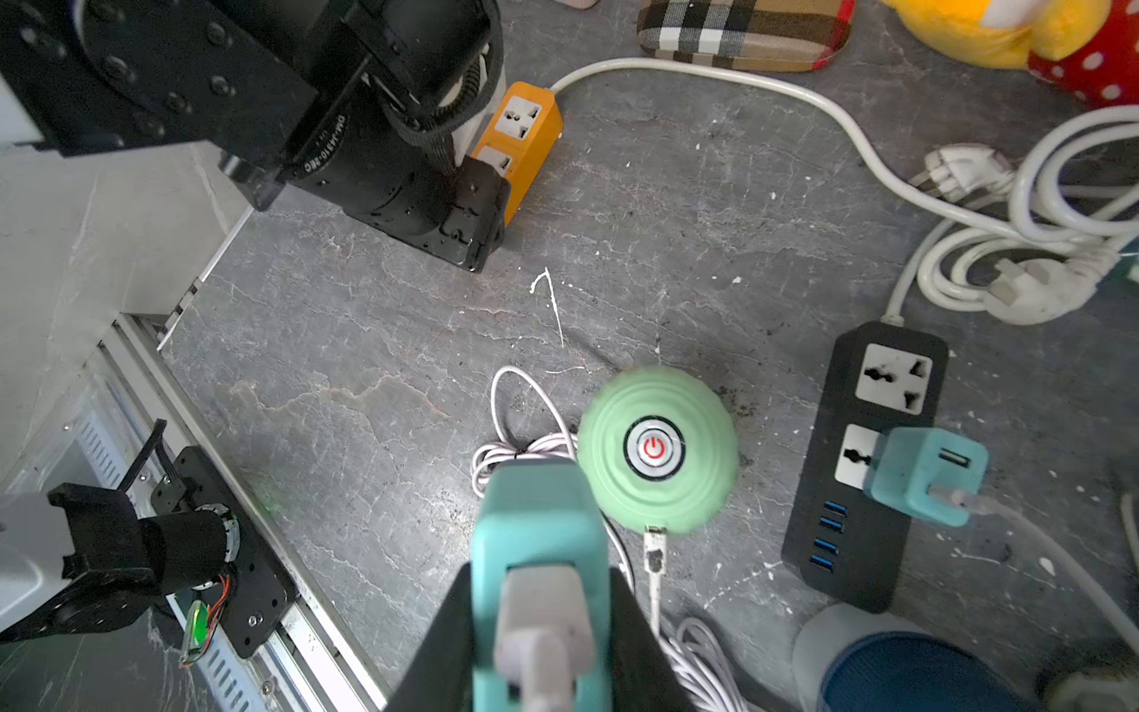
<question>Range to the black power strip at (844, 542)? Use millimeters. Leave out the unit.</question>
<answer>235</answer>
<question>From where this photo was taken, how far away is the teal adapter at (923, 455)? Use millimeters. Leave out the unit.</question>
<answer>196</answer>
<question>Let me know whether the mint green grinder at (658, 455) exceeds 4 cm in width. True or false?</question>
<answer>True.</answer>
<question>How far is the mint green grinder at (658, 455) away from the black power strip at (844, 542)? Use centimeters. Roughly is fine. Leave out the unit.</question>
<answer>14</answer>
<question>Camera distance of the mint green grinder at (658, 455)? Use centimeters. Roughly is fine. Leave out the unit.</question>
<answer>19</answer>
